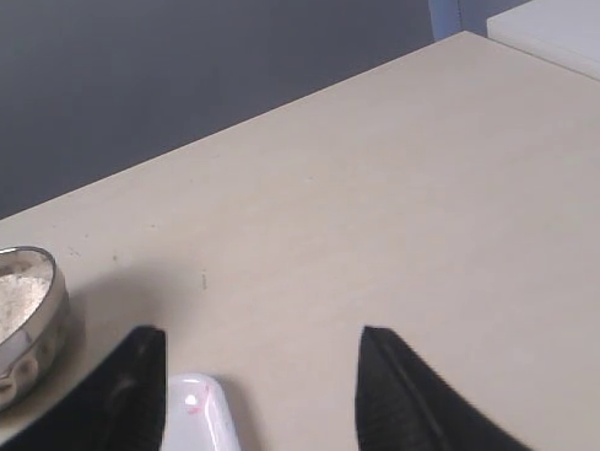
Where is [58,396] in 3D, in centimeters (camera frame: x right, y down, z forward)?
(-16.0, 11.3, 39.8)

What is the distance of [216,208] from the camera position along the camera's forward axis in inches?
21.28

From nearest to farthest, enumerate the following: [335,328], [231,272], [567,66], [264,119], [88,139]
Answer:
[335,328], [231,272], [567,66], [264,119], [88,139]

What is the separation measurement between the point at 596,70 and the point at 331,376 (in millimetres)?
365

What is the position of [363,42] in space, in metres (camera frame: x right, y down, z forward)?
(0.085, -0.246, 0.813)

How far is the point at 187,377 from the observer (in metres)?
0.366

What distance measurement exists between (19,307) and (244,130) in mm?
314

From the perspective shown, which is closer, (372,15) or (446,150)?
(446,150)

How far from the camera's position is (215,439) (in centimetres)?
33.1

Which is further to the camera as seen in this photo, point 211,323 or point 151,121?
point 151,121

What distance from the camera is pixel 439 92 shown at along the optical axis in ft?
1.927

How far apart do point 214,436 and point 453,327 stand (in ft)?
0.481

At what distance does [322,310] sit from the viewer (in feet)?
1.294

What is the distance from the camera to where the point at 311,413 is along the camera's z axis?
33.1cm

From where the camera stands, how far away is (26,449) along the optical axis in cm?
7.3

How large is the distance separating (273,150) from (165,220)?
0.422 feet

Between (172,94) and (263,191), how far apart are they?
309 millimetres

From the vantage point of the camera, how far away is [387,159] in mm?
519

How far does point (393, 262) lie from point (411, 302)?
0.137ft

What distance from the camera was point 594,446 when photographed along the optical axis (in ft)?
0.905

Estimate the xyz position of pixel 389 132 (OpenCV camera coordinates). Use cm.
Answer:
(8.2, -8.6, 55.8)

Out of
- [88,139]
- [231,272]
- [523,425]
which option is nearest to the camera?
[523,425]

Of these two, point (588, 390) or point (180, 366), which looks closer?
point (588, 390)
